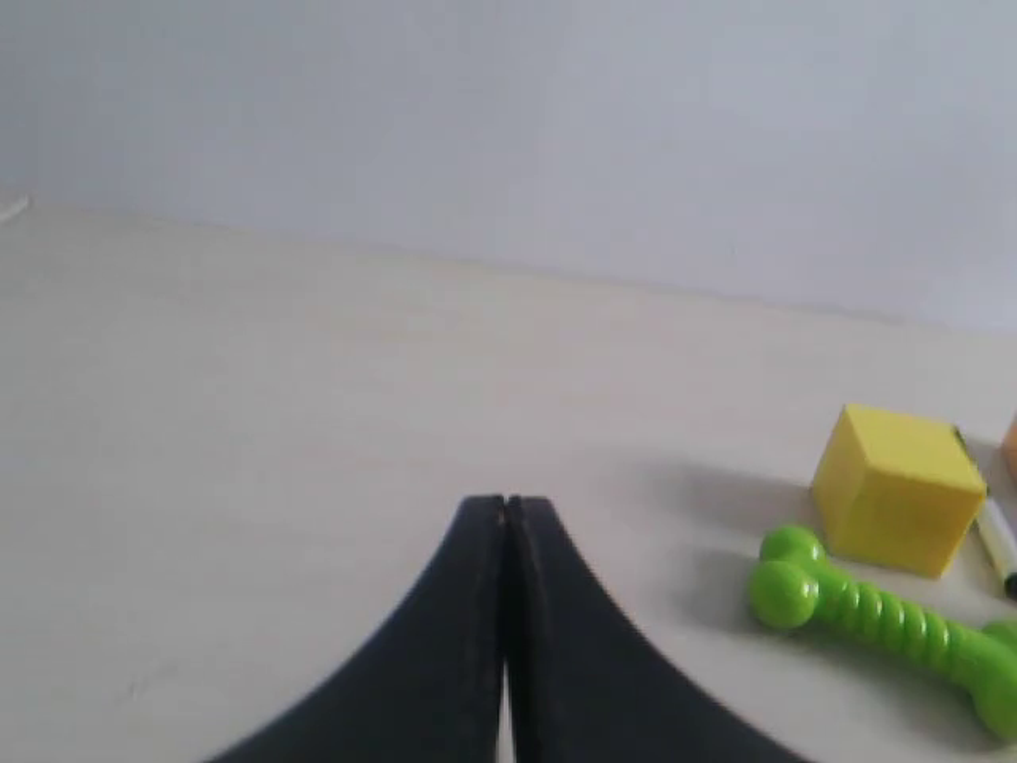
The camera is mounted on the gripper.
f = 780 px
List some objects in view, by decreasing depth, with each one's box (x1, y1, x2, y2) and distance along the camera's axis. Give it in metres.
white and black marker: [976, 494, 1017, 601], 0.457 m
yellow cube block: [812, 404, 987, 577], 0.405 m
green dumbbell toy: [748, 526, 1017, 741], 0.364 m

